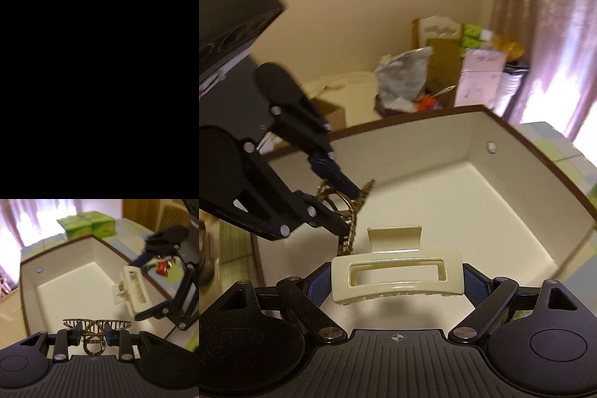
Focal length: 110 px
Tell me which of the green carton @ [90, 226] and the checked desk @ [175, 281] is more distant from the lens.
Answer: The green carton
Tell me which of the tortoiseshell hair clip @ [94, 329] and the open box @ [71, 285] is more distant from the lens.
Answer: The open box
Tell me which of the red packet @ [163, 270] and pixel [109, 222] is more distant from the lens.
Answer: Pixel [109, 222]
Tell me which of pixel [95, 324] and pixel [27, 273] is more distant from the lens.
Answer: Pixel [27, 273]
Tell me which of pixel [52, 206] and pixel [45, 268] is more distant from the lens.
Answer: Pixel [52, 206]
